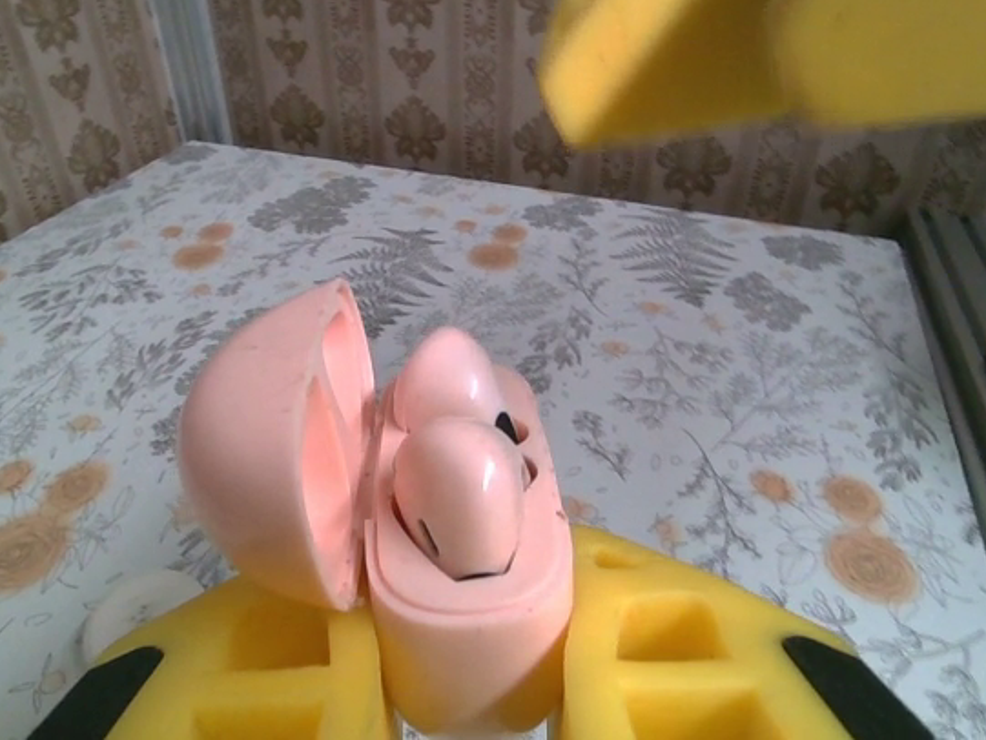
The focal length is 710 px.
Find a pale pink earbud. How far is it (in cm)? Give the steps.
Pixel: (458, 467)
Endpoints: (459, 418), (459, 580)
Apparent size = 580 - 418 = 162 px
Actual size ~ 1.5 cm
Depth = focal length * actual size / apparent size = 710 * 1.5 / 162 = 6.6 cm
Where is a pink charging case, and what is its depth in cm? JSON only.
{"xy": [288, 443], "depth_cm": 6.0}
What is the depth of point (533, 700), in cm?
6.8
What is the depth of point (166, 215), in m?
0.636
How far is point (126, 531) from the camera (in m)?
0.347
